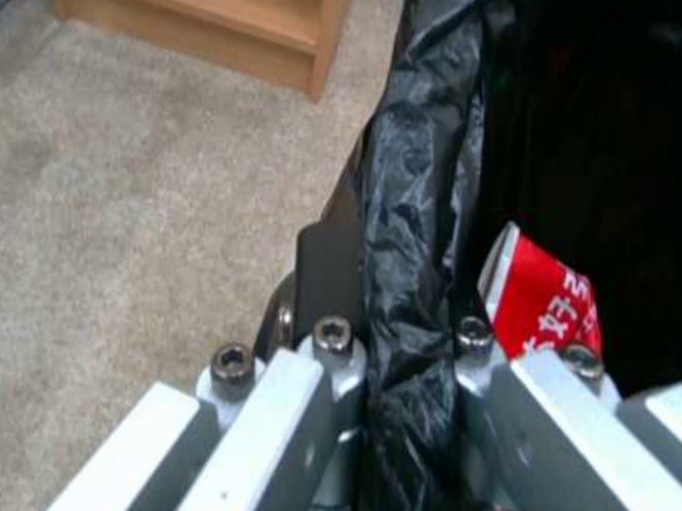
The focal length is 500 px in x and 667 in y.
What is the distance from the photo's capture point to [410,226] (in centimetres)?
10.4

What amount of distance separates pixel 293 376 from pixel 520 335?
0.193m

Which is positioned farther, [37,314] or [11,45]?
[11,45]

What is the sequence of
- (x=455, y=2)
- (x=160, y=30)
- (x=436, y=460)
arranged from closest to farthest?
(x=436, y=460), (x=455, y=2), (x=160, y=30)

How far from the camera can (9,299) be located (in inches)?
17.71

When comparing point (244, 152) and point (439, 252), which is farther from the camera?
point (244, 152)

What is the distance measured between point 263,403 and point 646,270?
0.227m

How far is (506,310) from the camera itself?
9.82 inches

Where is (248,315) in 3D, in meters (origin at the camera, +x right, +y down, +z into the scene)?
(-0.090, 0.044, 0.486)

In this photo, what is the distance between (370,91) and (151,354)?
0.428m

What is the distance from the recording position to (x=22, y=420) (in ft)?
1.302

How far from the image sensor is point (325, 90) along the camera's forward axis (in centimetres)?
70.4

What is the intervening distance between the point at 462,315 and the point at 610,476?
4.2cm

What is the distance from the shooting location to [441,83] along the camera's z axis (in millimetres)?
114

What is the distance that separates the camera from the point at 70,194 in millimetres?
525

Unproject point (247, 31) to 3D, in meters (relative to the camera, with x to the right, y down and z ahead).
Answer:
(-0.124, -0.223, 0.648)

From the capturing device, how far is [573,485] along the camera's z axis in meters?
0.074

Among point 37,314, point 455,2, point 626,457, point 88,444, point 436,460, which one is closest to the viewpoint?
point 626,457

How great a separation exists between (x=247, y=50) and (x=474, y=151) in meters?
0.607

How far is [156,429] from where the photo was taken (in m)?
0.076

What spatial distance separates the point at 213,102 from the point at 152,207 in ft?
0.528

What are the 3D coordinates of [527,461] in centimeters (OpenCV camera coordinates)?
(3.0, 2.5, 8.4)

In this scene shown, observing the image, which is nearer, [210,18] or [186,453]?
[186,453]
